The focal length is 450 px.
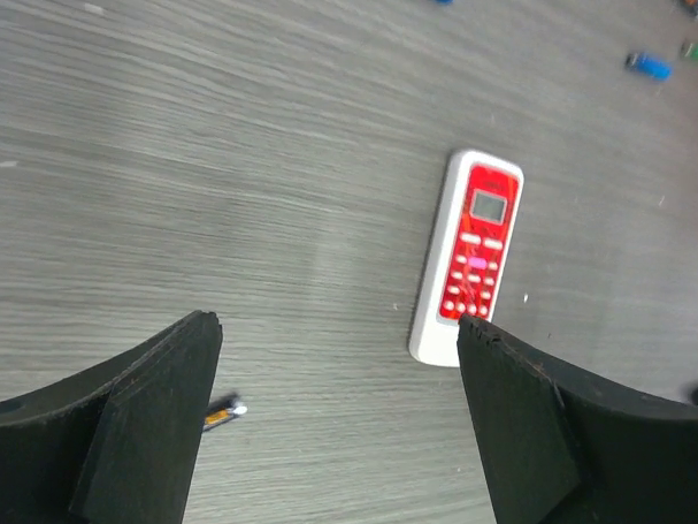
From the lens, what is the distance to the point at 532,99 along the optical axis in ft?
0.990

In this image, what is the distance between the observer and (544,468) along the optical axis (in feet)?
0.288

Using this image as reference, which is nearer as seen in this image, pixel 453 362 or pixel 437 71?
pixel 437 71

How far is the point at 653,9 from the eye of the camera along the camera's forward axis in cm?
34.3

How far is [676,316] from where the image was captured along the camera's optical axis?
429 mm

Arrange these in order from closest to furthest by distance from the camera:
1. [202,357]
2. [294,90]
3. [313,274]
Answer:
[202,357]
[294,90]
[313,274]

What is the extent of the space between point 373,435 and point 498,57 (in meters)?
0.251

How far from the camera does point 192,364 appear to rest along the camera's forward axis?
126 mm

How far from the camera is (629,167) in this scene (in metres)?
0.360

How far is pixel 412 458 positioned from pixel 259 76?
254 mm

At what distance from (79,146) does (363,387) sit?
0.196 meters

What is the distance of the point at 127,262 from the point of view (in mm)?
205

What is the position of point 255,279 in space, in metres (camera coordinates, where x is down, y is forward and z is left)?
(0.009, 0.234, 0.048)

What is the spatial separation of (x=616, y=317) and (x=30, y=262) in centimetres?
41.7

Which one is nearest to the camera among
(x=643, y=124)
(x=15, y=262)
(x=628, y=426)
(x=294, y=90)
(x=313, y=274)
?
(x=628, y=426)

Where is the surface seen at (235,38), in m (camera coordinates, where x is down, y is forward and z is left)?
(-0.104, 0.212, 0.053)

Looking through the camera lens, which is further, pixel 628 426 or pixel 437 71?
pixel 437 71

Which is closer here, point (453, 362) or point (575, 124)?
point (453, 362)

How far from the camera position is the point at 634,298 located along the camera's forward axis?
0.392m

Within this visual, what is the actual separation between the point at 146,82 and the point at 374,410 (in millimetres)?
218

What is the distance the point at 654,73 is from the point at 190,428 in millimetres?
401

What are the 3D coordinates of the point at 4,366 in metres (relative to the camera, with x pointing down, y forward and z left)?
(0.045, 0.190, 0.147)

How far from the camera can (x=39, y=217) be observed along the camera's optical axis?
0.615 feet
